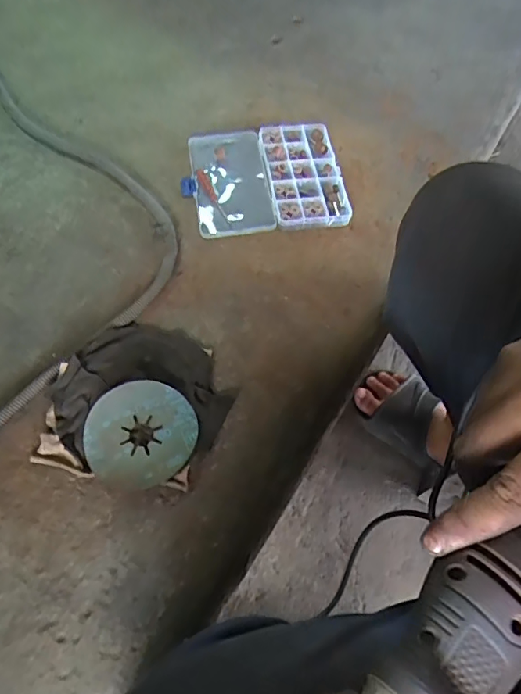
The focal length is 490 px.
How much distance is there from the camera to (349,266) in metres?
0.616

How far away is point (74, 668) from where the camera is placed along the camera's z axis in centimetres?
41.2

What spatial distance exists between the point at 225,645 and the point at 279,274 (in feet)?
1.371

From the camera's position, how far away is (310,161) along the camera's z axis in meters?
0.680

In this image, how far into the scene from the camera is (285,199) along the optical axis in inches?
25.22

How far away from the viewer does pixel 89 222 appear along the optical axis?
24.83 inches

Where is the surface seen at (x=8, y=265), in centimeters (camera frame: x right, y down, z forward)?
(-30.0, -9.7, 58.8)

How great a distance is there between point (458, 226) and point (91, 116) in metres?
0.560

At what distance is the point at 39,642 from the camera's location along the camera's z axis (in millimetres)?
417

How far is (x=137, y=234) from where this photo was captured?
0.620 meters

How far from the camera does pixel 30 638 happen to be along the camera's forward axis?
0.418m

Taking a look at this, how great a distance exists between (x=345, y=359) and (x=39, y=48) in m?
0.673

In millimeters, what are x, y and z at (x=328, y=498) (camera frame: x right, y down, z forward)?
(98, 220, 719)

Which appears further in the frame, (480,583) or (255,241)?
(255,241)

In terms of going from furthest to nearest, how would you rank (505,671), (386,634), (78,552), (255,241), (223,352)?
(255,241) > (223,352) > (78,552) > (386,634) > (505,671)

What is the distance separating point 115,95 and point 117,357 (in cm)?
45.3

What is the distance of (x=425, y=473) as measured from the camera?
74.1 centimetres

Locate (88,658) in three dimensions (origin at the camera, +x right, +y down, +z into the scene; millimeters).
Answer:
(-144, 262, 416)

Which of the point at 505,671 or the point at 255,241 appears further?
the point at 255,241

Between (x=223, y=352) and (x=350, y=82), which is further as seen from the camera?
(x=350, y=82)

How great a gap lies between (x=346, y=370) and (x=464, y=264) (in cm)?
19.2

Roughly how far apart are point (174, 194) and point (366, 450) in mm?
461

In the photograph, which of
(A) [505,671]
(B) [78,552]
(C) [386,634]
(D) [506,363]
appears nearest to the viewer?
(A) [505,671]
